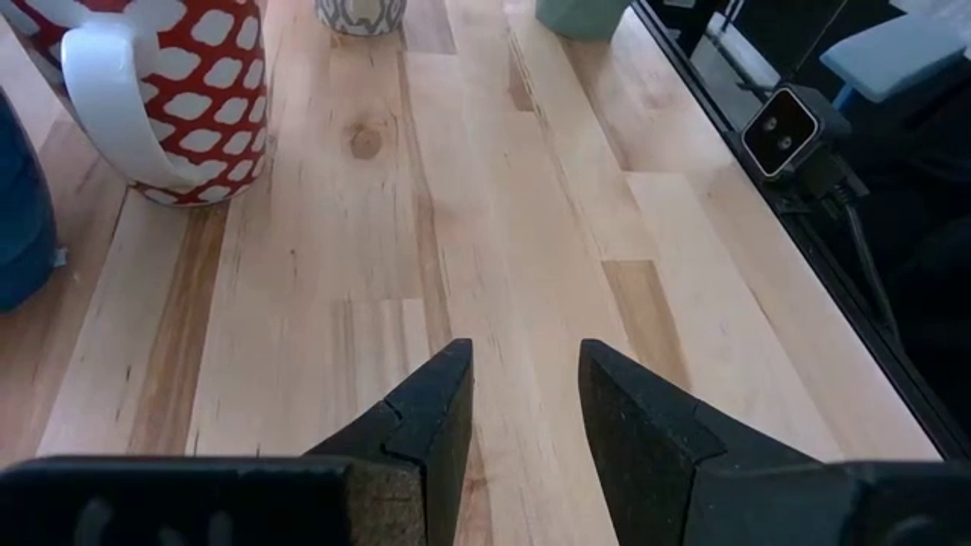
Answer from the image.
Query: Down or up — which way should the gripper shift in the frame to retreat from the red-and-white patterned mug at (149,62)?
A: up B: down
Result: B
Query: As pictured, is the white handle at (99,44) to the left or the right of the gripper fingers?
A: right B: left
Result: B
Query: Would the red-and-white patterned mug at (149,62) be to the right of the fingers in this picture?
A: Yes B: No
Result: B
